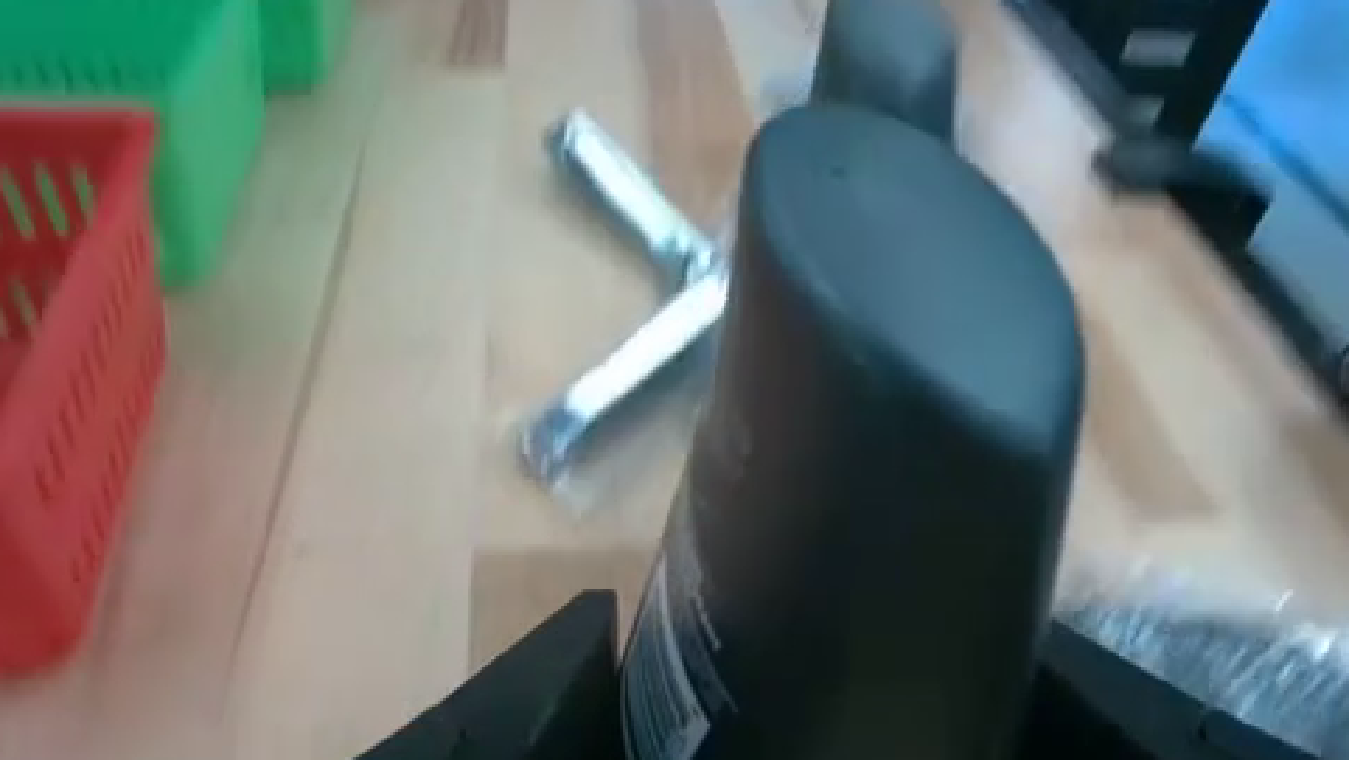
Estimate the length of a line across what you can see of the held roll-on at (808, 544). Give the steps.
Real span ≈ 3.1 cm
Edge pixels: (674, 511), (1045, 603)
Span in pixels = √((1045 − 674)² + (603 − 511)²) = 382 px
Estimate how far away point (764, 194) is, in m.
0.068
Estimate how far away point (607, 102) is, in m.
0.331
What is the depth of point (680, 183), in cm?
29.8
